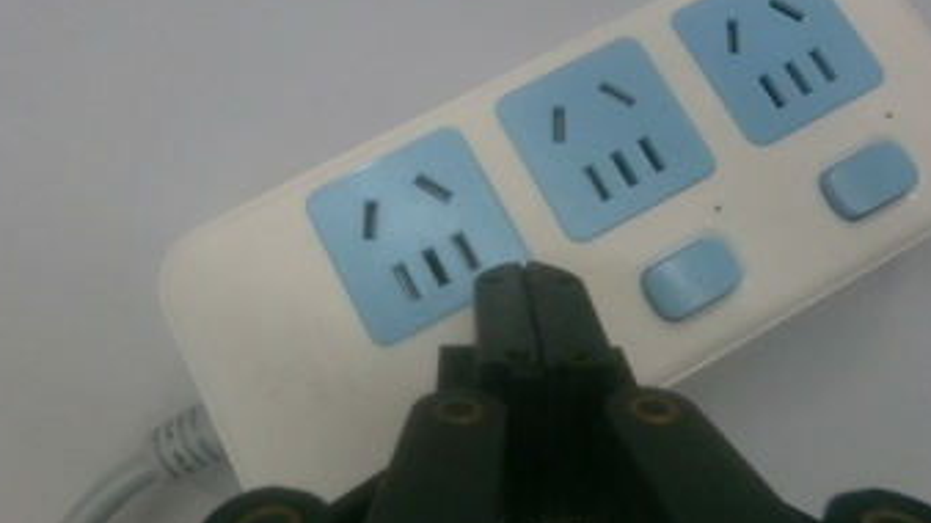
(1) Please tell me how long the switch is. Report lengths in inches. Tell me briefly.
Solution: The object referred to as the switch is roughly 0.7 inches long.
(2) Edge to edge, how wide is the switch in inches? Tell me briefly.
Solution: The physical width of the switch comes out to 0.5 inches.
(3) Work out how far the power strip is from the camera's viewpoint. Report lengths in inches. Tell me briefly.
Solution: Seen from the camera, the power strip lies at a depth of 4.7 inches.
